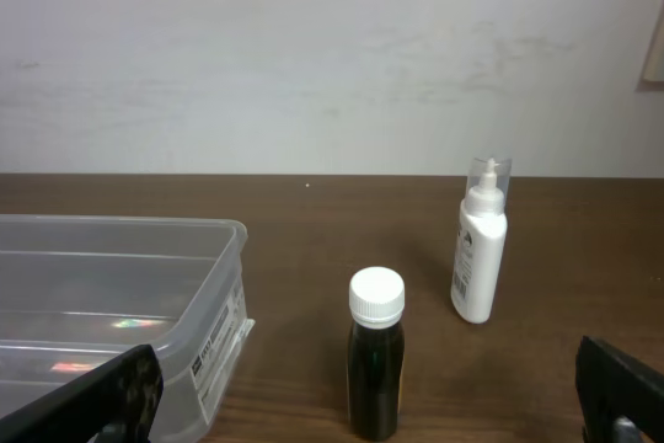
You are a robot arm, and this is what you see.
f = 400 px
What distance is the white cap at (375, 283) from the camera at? 8.4 inches from the camera.
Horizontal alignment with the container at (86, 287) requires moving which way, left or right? I'm going with left.
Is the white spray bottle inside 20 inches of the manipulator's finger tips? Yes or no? Yes.
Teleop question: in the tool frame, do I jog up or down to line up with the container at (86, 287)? For pointing at the container at (86, 287), the required vertical shift in the tool frame is down.
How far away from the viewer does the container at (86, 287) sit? Somewhere near 13.6 inches.
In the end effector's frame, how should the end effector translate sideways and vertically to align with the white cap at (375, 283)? Go 0.5 inches to the right and 1.9 inches down.
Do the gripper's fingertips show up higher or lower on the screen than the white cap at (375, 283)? The gripper's fingertips are lower in the 2D image.
